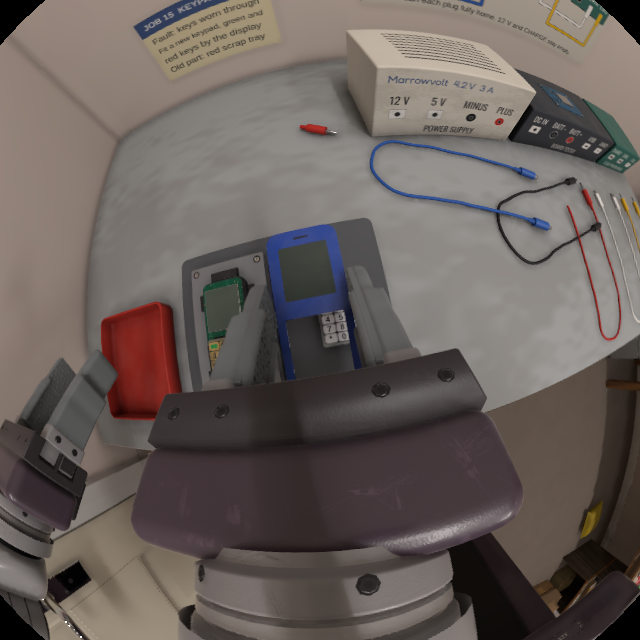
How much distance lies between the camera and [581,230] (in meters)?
0.218

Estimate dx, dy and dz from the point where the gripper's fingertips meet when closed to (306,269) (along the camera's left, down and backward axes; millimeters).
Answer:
(3, -17, -5)

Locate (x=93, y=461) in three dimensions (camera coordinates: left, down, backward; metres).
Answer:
(0.340, 0.212, -0.230)

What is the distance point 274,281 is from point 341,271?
0.043m

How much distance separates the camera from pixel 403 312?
23.5 cm

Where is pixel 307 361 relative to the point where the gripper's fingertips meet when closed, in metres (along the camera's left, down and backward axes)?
(0.006, 0.054, -0.085)

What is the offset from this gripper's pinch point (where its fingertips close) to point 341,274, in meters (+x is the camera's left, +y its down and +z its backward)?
(-0.019, -0.013, -0.002)

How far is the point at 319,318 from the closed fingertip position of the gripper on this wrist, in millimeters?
80

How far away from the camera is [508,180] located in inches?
9.35

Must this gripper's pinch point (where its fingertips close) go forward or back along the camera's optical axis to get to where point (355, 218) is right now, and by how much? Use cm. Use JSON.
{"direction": "forward", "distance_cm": 9.8}

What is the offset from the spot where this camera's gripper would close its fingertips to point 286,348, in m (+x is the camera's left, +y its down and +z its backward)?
(0.015, 0.032, -0.001)

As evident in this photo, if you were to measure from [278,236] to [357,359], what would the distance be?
94 mm

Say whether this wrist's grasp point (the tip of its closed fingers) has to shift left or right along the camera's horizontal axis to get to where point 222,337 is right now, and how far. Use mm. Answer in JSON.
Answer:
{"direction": "left", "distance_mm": 84}

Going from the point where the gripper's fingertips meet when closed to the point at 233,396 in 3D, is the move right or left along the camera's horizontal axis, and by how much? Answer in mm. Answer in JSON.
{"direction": "left", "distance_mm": 19}

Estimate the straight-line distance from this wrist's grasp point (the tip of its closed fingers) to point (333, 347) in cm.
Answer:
9.5

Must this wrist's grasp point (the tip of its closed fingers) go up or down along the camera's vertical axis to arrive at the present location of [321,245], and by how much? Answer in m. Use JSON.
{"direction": "up", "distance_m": 0.033}

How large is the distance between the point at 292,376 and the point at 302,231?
0.093 metres

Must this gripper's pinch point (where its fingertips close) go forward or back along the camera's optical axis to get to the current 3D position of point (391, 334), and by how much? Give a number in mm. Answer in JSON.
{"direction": "back", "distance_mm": 63}

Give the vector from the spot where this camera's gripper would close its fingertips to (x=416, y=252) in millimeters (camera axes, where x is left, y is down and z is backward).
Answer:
(-104, -54, -87)

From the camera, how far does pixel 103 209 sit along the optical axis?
30.2 centimetres
